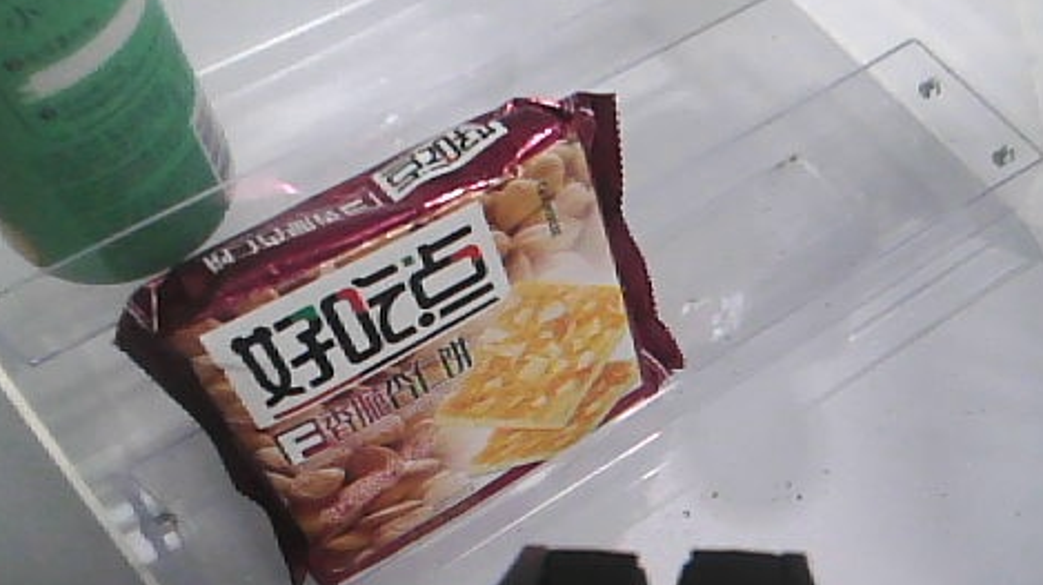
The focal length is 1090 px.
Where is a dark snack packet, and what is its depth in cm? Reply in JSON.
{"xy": [439, 321], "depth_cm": 30.8}
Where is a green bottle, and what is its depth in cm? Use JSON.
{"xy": [90, 143], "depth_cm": 26.2}
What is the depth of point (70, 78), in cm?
24.7
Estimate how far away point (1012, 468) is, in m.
0.401
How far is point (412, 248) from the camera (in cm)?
29.1
